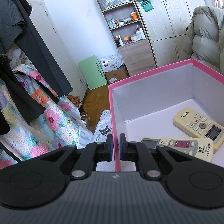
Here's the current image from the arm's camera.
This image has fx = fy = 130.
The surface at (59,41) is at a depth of 178.2 centimetres.
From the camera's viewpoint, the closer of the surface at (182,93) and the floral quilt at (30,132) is the surface at (182,93).
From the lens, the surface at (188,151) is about 15.9 centimetres away.
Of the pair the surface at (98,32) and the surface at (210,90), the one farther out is the surface at (98,32).
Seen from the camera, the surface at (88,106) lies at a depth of 197.8 centimetres.
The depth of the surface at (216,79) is 16.4 centimetres.
